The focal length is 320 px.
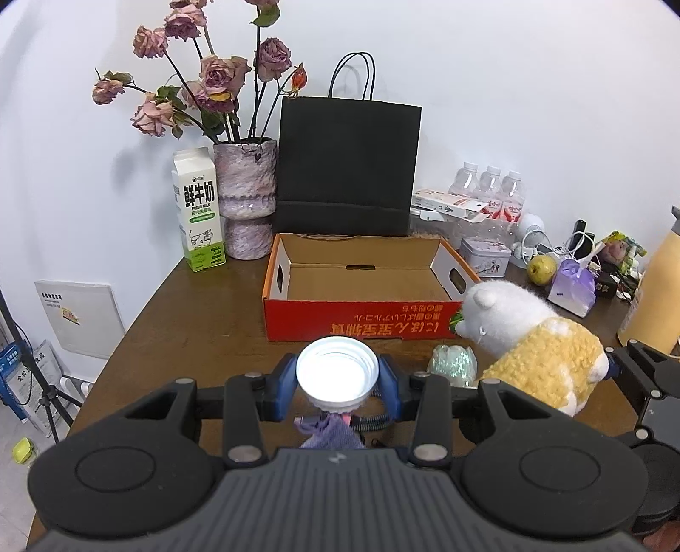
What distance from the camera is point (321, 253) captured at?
60.8 centimetres

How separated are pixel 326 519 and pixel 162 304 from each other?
0.532 m

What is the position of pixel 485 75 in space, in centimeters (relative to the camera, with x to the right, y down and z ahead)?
(32.7, -46.1, 53.6)

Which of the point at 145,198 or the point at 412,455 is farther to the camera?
the point at 145,198

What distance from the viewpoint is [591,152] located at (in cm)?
60.0

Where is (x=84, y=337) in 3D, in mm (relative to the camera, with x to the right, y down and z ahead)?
(-936, 202, 880)

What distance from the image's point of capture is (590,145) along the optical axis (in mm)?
590

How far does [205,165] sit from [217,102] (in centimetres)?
13.5

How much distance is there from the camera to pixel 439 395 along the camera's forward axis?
8.8cm

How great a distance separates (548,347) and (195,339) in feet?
1.392

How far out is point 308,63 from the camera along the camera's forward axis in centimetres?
53.6

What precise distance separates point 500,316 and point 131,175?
0.815 meters

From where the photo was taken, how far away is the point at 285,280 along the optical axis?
1.757 ft

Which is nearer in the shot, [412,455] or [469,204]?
[412,455]

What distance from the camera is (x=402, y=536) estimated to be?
1.46 inches

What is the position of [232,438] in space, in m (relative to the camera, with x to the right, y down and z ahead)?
(-0.025, 0.036, 0.064)

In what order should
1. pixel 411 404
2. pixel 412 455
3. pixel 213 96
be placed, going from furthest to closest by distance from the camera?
pixel 213 96
pixel 411 404
pixel 412 455

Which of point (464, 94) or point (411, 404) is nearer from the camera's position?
point (411, 404)

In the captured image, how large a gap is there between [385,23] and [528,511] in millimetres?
736

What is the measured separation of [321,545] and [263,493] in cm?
1.6

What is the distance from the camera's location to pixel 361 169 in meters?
0.550

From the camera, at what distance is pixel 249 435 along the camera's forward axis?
0.066 meters

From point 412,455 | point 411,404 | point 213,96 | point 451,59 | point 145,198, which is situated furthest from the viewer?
point 145,198
